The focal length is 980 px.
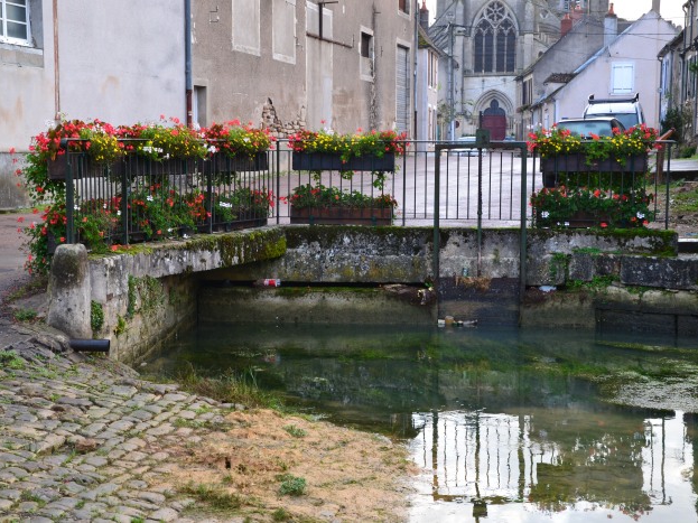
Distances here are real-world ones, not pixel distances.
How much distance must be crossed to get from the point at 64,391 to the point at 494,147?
282 inches

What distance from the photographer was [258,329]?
12014 mm

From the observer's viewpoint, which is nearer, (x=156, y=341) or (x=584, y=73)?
(x=156, y=341)

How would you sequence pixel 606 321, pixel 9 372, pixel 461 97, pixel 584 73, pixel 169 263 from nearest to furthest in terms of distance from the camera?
1. pixel 9 372
2. pixel 169 263
3. pixel 606 321
4. pixel 584 73
5. pixel 461 97

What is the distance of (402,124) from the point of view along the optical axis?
3990cm

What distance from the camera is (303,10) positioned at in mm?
28320

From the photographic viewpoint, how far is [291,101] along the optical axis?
91.6ft

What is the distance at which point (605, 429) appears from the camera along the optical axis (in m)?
7.76

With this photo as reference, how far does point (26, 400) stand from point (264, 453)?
1661 mm

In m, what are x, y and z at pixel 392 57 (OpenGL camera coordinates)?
(1.69, 7.89, -37.77)

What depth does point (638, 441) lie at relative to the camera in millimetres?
7415

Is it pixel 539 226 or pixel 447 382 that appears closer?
pixel 447 382

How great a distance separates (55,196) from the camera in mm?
8787

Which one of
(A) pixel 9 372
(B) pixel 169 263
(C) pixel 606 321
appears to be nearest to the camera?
(A) pixel 9 372

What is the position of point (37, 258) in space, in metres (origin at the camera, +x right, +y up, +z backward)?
(-2.82, 0.03, -8.86)

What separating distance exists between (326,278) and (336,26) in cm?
2061

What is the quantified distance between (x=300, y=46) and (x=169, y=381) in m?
21.4

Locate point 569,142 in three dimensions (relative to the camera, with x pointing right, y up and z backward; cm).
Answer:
(271, 146, -1195)

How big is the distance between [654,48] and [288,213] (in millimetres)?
36950

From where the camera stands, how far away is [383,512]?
5644mm

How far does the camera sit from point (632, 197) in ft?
39.6

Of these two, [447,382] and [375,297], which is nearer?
[447,382]

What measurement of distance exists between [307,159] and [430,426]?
17.9 feet
